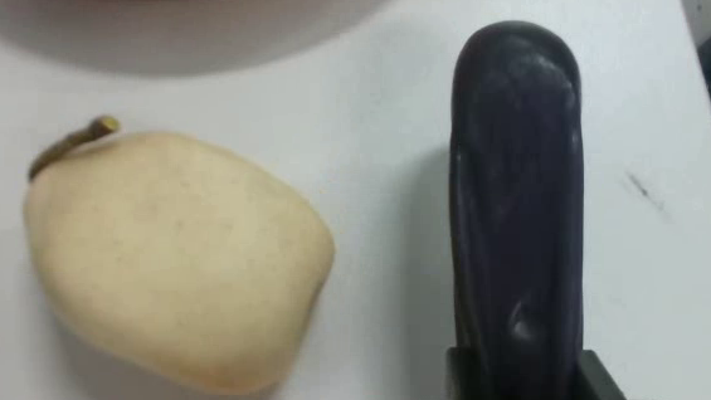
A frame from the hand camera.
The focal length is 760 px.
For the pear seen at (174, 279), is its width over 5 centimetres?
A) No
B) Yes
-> B)
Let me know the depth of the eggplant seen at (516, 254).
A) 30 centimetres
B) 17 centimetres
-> B)
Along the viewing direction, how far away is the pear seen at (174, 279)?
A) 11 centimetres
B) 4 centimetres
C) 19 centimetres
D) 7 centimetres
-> C)
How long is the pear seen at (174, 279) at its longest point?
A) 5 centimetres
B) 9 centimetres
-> B)
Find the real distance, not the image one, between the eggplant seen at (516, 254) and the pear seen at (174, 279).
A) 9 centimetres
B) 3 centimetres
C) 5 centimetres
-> A)
